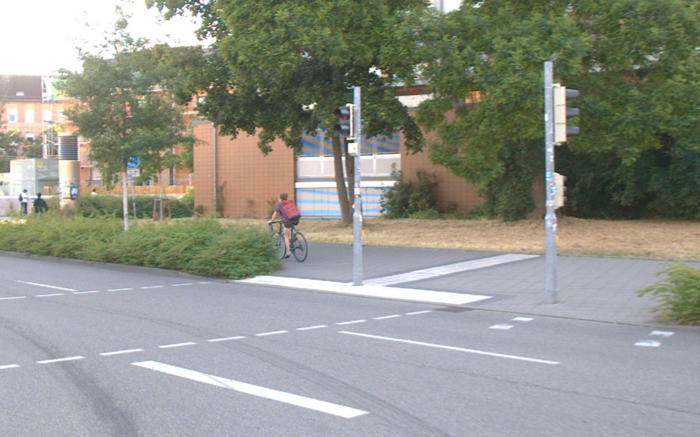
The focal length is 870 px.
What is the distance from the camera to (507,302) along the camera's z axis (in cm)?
1342

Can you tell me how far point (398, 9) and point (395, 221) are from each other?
10.6 metres

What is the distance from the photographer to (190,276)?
18498 mm

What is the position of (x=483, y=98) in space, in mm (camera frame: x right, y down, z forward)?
(3321, -2861, 21678)

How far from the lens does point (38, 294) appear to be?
15100mm

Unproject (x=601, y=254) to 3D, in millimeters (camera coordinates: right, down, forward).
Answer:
(5356, 732, 18670)

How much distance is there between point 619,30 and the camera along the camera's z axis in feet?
70.9

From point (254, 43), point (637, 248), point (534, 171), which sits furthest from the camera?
point (534, 171)

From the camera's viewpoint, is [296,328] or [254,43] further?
[254,43]

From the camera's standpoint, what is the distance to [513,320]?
1166cm

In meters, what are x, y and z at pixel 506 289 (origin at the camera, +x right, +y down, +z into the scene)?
(2.60, 1.14, 14.59)

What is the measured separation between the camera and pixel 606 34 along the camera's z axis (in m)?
21.6

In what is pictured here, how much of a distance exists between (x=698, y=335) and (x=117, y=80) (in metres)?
15.6

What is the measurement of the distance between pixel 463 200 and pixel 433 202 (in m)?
1.31

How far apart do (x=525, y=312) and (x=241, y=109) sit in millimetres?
17106

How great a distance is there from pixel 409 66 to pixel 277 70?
130 inches

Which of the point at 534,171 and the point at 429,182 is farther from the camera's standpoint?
the point at 429,182

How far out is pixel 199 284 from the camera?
1674 centimetres

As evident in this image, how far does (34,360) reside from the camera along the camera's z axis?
337 inches

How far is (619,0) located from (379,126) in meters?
7.03

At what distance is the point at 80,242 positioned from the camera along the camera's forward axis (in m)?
22.7

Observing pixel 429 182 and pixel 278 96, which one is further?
pixel 429 182

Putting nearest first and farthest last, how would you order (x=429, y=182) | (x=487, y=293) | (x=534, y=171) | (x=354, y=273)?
(x=487, y=293) → (x=354, y=273) → (x=534, y=171) → (x=429, y=182)
